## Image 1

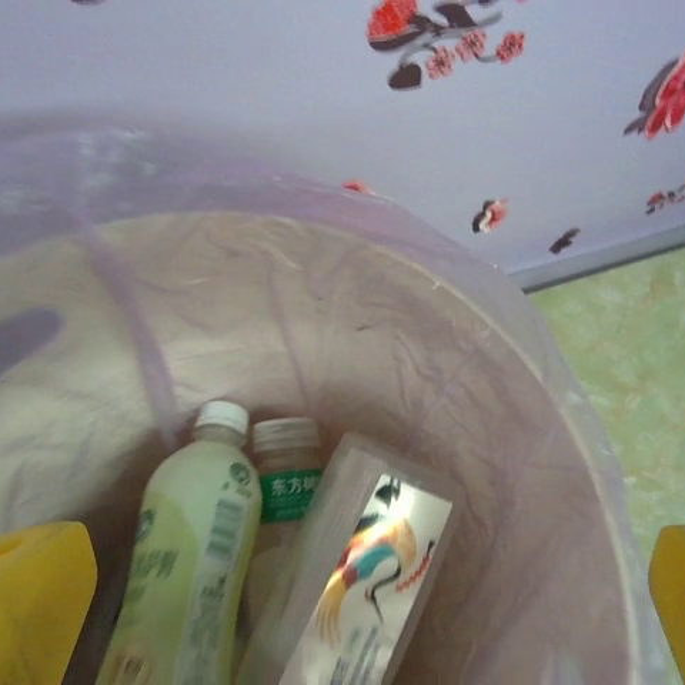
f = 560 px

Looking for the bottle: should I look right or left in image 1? left
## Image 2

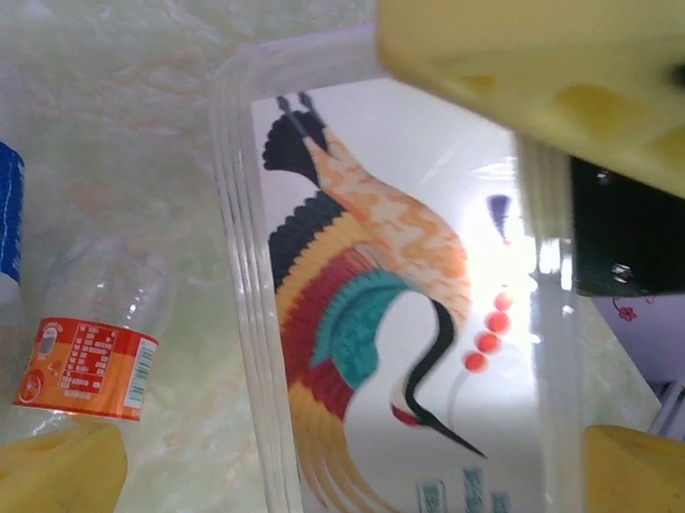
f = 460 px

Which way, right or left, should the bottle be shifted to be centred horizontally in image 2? right
